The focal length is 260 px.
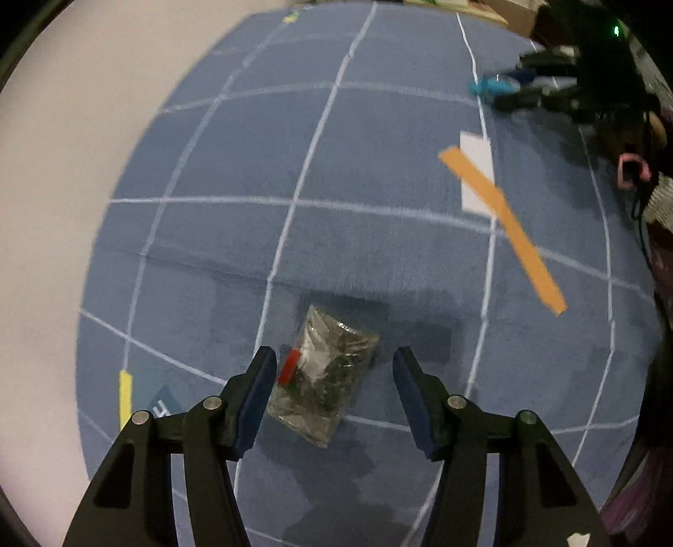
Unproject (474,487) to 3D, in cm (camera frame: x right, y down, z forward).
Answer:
(3.2, 4.6, 3.9)

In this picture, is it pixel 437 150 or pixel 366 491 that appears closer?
pixel 366 491

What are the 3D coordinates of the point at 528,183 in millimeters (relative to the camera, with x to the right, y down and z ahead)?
(135, -72, 133)

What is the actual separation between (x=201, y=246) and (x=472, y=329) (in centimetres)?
17.6

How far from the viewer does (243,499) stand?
0.417 ft

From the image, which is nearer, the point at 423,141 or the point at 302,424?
the point at 302,424

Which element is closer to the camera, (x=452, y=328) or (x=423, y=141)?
(x=452, y=328)

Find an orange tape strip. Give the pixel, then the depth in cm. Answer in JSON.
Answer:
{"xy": [517, 229], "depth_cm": 13.0}

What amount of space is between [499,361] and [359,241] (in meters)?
0.11

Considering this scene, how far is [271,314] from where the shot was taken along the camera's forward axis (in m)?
0.14

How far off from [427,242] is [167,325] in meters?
0.18

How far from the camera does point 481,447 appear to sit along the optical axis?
5.2 cm

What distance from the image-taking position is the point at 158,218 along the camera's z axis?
171 mm

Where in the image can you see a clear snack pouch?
[324, 373]

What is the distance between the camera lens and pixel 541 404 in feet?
0.36

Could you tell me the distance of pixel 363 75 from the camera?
0.17 meters

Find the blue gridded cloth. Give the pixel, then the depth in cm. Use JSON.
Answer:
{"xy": [378, 168], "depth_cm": 14.9}

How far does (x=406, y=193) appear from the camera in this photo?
14.4 cm

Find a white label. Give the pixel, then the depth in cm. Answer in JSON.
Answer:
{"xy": [479, 151], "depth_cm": 14.1}

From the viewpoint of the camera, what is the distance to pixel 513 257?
0.13m

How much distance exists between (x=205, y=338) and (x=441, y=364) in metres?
0.14
